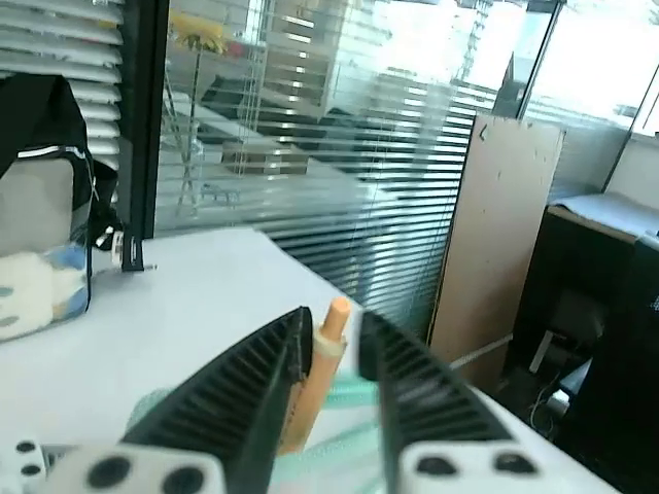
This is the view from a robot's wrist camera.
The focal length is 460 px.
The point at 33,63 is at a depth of 50.9 centimeters.
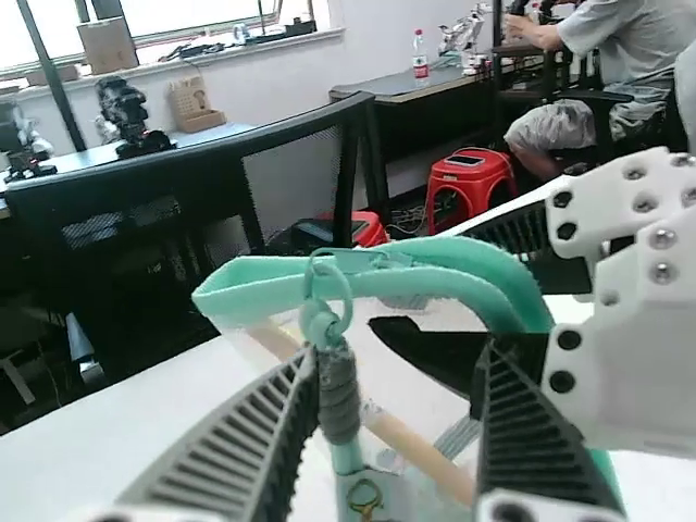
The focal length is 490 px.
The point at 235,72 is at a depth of 226.0 centimeters.
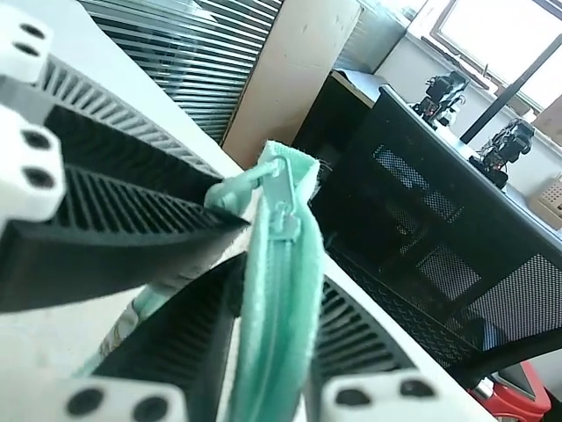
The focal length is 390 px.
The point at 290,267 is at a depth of 11.1 centimeters.
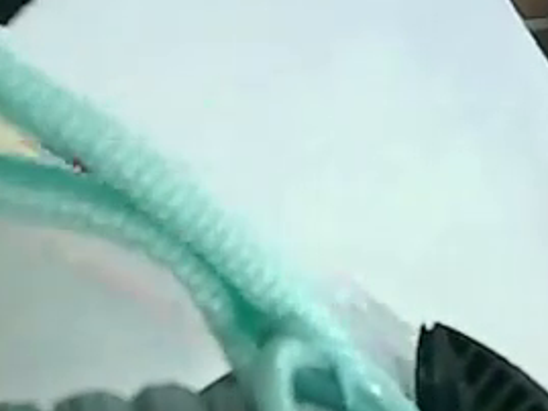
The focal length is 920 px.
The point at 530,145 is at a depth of 48.8 centimeters.
